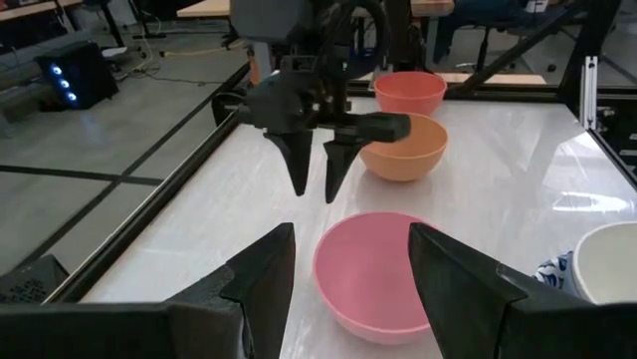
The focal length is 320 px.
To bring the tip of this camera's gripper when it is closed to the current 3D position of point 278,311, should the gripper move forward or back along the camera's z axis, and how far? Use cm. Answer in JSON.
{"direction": "back", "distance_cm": 2.6}

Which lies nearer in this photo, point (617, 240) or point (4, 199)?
point (617, 240)

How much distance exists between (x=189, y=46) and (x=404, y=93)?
3915mm

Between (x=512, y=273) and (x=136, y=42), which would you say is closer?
(x=512, y=273)

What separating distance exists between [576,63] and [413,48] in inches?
12.78

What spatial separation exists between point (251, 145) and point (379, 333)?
478mm

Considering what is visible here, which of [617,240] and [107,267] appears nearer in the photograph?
[617,240]

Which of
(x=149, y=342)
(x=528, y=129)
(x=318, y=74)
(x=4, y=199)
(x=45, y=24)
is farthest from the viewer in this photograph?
(x=45, y=24)

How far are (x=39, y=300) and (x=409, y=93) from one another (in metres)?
0.893

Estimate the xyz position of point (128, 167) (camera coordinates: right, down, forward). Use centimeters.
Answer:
(-124.4, -9.7, 206.5)

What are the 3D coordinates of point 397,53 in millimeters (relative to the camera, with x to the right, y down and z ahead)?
(172, -292, 729)

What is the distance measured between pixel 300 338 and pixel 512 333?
32.7 cm

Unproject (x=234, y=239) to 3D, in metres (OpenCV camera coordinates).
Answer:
(-0.126, 0.083, 0.466)

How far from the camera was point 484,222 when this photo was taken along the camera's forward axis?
0.449 m

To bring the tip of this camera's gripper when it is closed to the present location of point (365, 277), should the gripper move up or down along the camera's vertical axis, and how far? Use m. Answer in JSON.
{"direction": "down", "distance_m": 0.088}

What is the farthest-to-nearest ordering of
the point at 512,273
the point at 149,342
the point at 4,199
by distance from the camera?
the point at 4,199
the point at 512,273
the point at 149,342

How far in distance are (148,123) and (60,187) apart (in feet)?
2.658

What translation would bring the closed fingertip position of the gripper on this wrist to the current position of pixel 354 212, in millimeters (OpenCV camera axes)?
(40, 27, 377)

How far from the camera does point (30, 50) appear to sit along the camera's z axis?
2.549 m

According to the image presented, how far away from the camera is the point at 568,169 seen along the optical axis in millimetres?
522

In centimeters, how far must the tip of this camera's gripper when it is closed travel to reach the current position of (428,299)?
3.1

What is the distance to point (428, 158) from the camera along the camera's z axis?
47.3 cm

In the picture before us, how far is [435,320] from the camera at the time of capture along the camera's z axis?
0.086 m

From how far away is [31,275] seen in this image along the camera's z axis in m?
0.699

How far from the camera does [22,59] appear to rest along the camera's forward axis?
8.261ft

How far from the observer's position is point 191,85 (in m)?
3.084

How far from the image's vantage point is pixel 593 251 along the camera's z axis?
0.278 m
